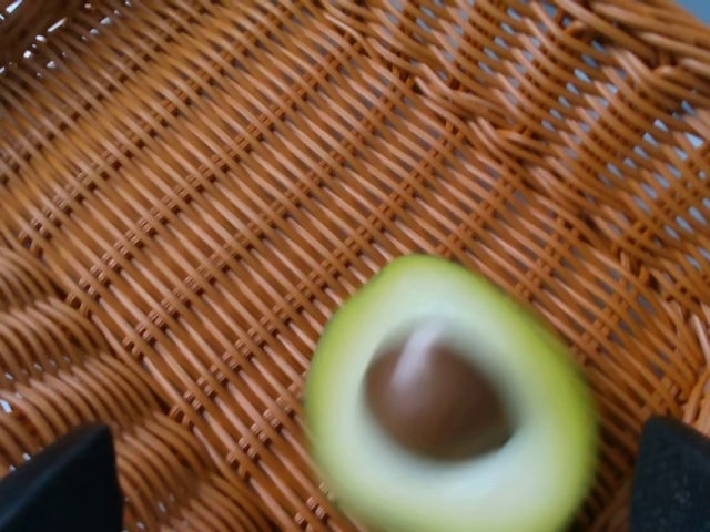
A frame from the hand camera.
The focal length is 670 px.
depth to the surface at (x=326, y=164)	0.246 m.
the surface at (x=313, y=470) depth	0.212 m.
the surface at (x=320, y=58) or the surface at (x=688, y=491) in front	The surface at (x=688, y=491).
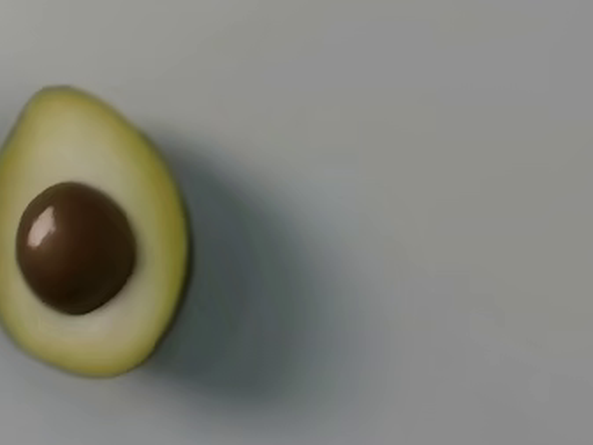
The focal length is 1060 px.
depth to the surface at (x=474, y=9)	0.371 m.
the surface at (x=465, y=145) depth	0.365 m.
the surface at (x=95, y=373) or the surface at (x=416, y=164) in front	The surface at (x=95, y=373).
